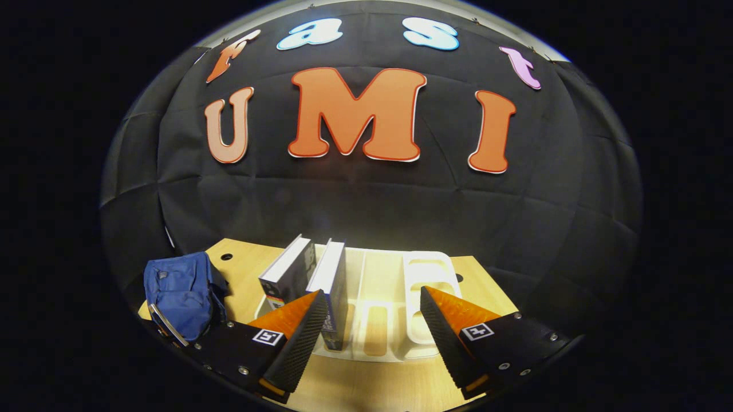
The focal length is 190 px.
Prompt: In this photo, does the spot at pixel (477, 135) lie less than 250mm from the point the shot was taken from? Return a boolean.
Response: False

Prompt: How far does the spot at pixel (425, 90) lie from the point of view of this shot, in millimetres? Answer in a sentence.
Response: It's roughly 360mm from the lens.

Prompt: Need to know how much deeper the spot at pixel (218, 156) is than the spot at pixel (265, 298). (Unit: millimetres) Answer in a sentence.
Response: My estimate is 211mm.

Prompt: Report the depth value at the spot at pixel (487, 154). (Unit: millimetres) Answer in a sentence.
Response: It's about 430mm away.

